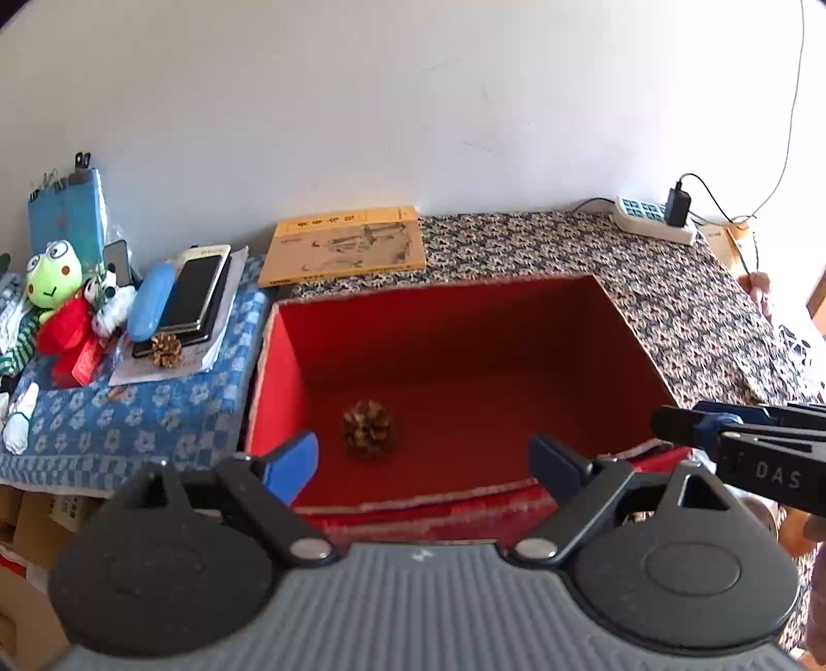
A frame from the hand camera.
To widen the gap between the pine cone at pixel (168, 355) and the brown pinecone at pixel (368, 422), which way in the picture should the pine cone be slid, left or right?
left

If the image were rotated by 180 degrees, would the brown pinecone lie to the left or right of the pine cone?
left

